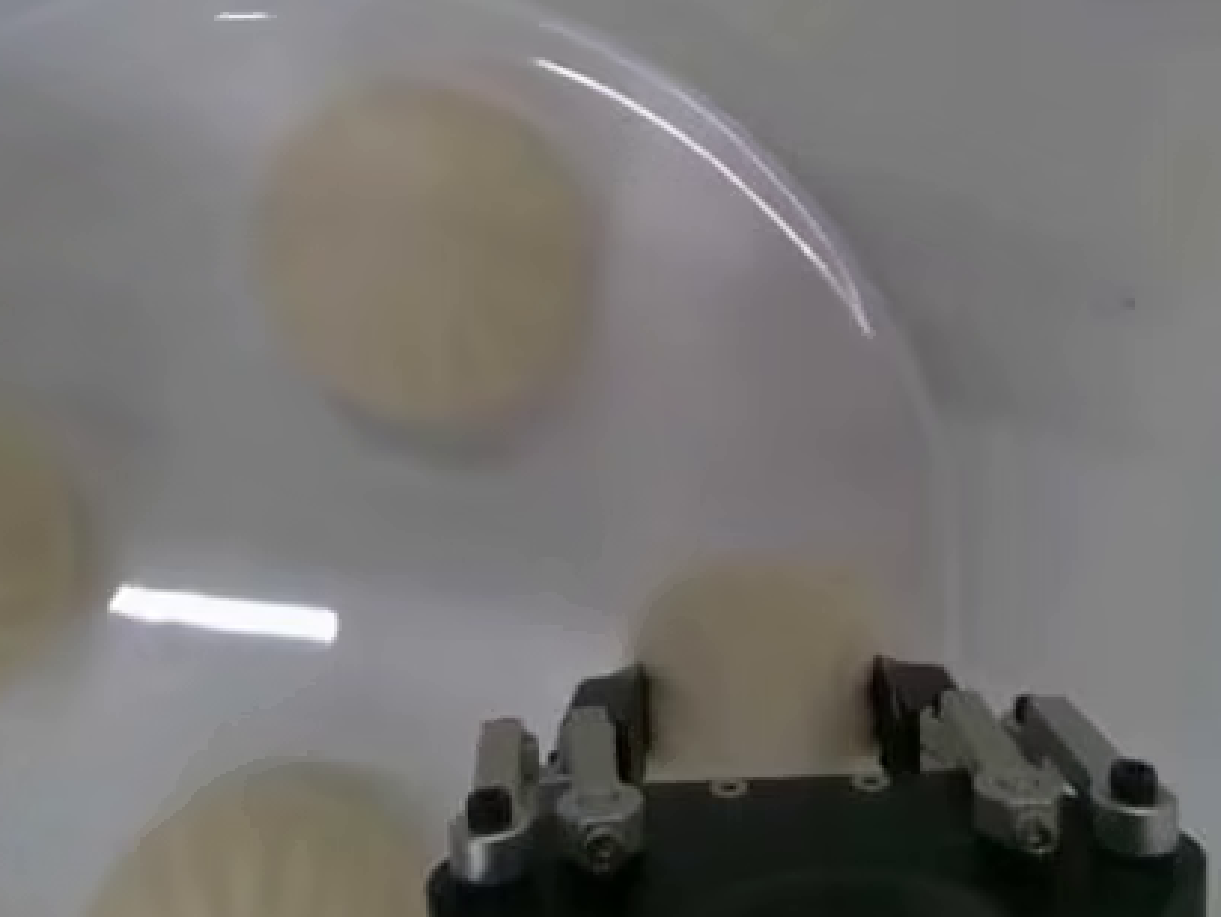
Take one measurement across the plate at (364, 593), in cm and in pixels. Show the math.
True size ≈ 18.8 cm
Opposite edges: (74, 0), (368, 765)
Apparent size = √((368 - 74)² + (765 - 0)²) = 820 px
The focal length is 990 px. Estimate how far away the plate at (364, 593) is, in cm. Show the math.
Distance = focal length · true size / apparent size = 990 · 18.8 / 820 = 22.7 cm
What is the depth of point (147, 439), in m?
0.226
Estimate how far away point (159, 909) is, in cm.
22.1
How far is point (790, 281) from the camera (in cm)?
25.1
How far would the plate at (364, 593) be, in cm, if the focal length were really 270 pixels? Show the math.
Distance = focal length · true size / apparent size = 270 · 18.8 / 820 = 6.2 cm
